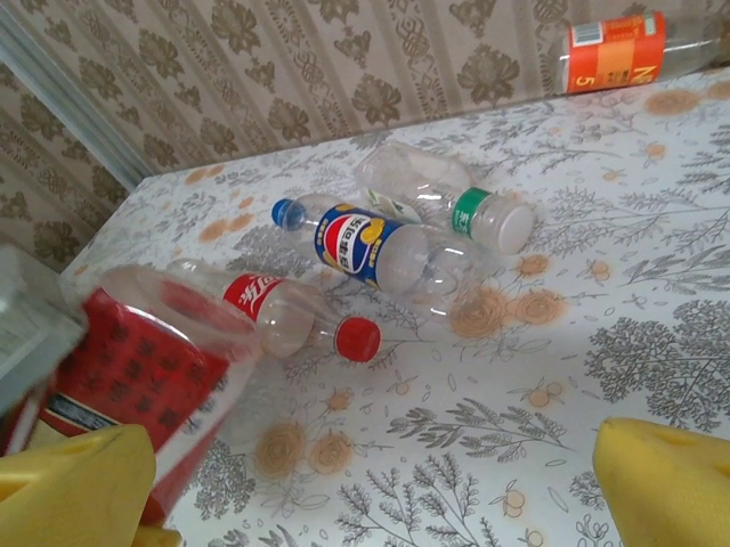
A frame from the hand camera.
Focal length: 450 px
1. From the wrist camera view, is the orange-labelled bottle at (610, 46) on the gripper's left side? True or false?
false
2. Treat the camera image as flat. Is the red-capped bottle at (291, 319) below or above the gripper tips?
above
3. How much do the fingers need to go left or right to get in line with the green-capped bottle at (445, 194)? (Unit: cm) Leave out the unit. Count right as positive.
6.1
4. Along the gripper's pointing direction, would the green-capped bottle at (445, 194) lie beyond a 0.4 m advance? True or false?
false
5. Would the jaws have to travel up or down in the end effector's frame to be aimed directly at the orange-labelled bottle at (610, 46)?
up
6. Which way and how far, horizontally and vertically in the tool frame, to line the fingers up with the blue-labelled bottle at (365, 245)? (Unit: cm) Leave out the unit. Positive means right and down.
-0.1, 5.1
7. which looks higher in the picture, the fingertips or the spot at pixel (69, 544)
the fingertips
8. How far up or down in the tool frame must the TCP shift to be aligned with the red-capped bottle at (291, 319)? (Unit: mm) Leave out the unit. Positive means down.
101
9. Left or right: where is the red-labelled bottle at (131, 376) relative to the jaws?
left
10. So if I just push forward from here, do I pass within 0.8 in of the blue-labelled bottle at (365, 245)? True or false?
false
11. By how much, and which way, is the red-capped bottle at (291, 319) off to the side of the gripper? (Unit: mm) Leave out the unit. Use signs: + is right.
-57
